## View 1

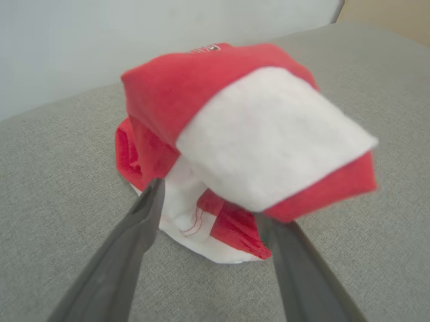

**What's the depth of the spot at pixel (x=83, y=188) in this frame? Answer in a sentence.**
The depth is 167 mm.

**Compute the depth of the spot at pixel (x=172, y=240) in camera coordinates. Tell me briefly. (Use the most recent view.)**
Looks like 151 mm.

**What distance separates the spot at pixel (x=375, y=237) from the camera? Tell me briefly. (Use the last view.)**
Looks like 191 mm.

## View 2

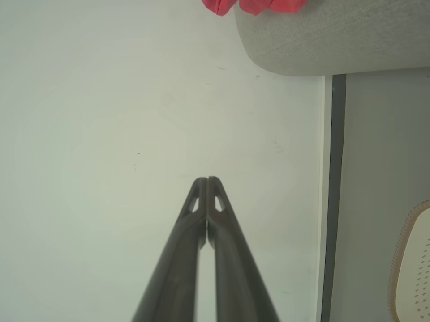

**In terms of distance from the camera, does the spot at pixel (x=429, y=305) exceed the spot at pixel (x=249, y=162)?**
Nope.

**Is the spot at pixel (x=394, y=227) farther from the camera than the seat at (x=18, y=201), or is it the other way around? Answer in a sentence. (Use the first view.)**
The spot at pixel (x=394, y=227) lies farther out.

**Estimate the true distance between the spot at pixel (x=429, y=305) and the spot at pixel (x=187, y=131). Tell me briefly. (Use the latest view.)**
roughly 655 mm

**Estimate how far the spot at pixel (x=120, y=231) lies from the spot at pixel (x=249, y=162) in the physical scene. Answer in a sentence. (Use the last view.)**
It comes to 433 mm.

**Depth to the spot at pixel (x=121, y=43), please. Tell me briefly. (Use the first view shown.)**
428 mm from the camera.

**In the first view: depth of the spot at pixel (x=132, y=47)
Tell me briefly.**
Roughly 443 mm from the viewpoint.

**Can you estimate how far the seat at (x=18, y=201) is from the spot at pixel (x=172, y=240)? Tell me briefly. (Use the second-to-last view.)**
About 116 mm apart.

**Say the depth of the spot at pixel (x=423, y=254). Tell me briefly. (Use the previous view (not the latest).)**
188 mm, roughly.

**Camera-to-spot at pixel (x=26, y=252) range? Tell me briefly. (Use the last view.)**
607 mm from the camera.

